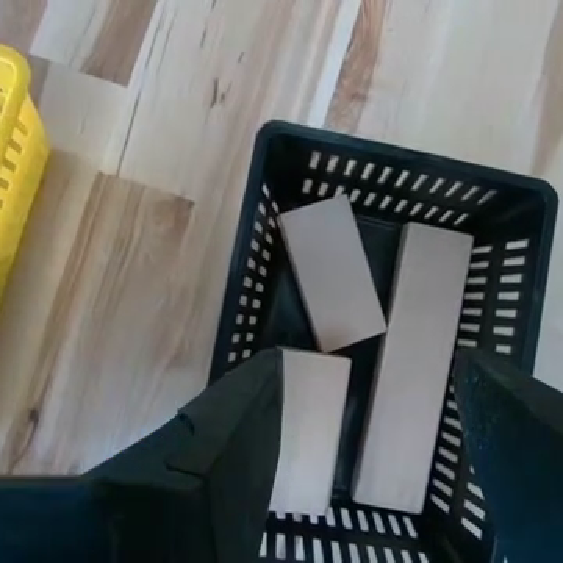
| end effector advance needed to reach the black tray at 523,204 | 0.10 m |
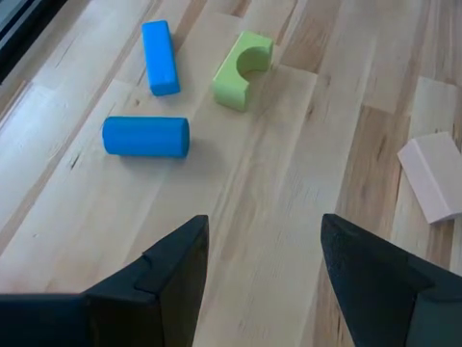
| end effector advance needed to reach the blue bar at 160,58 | 0.20 m |
